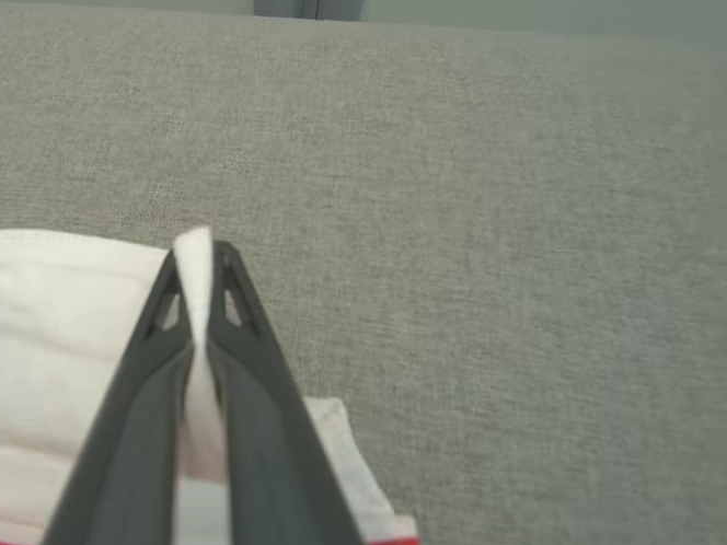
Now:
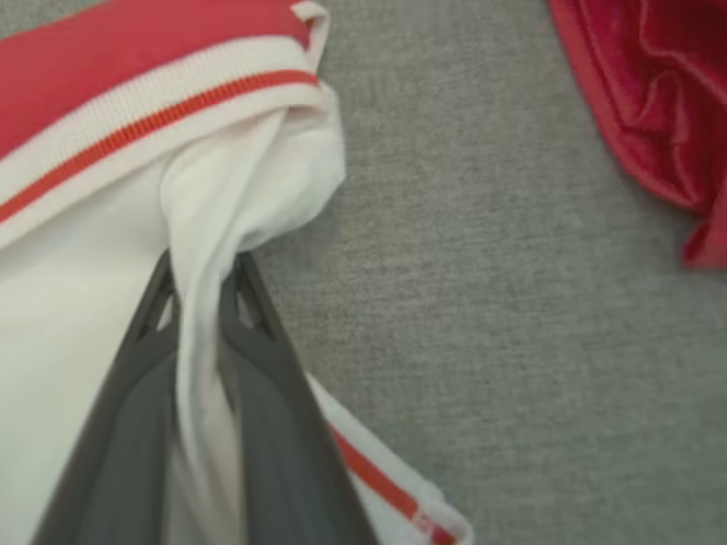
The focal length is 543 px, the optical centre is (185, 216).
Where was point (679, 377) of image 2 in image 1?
out of view
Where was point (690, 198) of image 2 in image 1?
out of view
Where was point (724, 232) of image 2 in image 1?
out of view
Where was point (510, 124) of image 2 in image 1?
out of view
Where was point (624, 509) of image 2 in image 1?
out of view
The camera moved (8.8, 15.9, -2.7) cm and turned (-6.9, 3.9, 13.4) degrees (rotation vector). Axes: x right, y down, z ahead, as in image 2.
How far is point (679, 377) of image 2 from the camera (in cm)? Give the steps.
In image 1: out of view, so can't triangulate
Estimated depth: about 10.5 cm
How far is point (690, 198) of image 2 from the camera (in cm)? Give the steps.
In image 1: out of view, so can't triangulate
Estimated depth: about 10.5 cm
